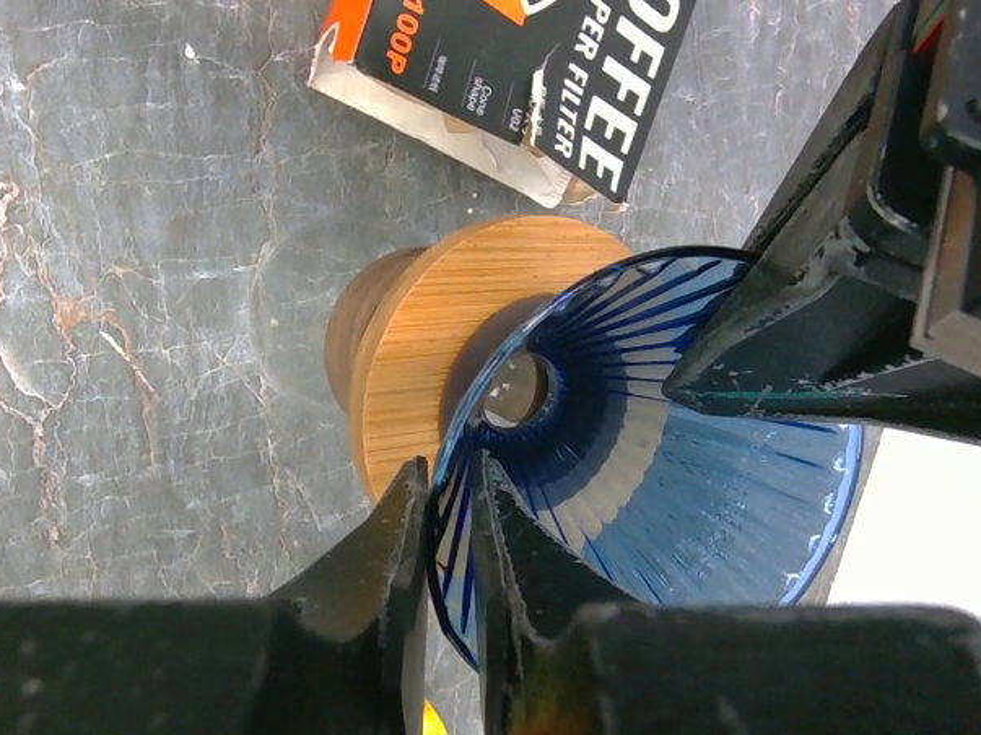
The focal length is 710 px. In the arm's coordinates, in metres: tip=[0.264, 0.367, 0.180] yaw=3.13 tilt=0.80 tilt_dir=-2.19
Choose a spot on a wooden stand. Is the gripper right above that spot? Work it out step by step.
Wooden stand: at (440, 300)
Going straight down, the gripper lands at: (397, 436)
Gap right in the picture: about 0.013 m
Gap up in the picture: about 0.032 m
Picture right, in the arm's axes = (cos(yaw), sin(yaw)) = (cos(3.13), sin(3.13)) = (-1.000, 0.012)
Picture up, in the arm's axes = (-sin(yaw), cos(yaw)) = (-0.012, -1.000)
Move = gap right * picture right + gap up * picture up = 0.013 * (-1.000, 0.012) + 0.032 * (-0.012, -1.000) = (-0.013, -0.032) m
New position = tip + move = (0.264, 0.367) + (-0.013, -0.032) = (0.251, 0.335) m
Distance to move = sqrt((-0.013)^2 + (-0.032)^2) = 0.035 m
Lined up (within 0.02 m)? 0.035 >= 0.02, so no
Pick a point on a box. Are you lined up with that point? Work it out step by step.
Box: at (521, 82)
Going straight down, the gripper lands at: (397, 436)
Gap right in the picture: about 0.093 m
Gap up in the picture: about 0.099 m
Picture right, in the arm's axes = (cos(yaw), sin(yaw)) = (cos(3.13), sin(3.13)) = (-1.000, 0.012)
Picture up, in the arm's axes = (-sin(yaw), cos(yaw)) = (-0.012, -1.000)
Move = gap right * picture right + gap up * picture up = 0.093 * (-1.000, 0.012) + 0.099 * (-0.012, -1.000) = (-0.094, -0.098) m
New position = tip + move = (0.264, 0.367) + (-0.094, -0.098) = (0.170, 0.269) m
Distance to move = sqrt((-0.094)^2 + (-0.098)^2) = 0.136 m
Lined up (within 0.02 m)? 0.136 >= 0.02, so no
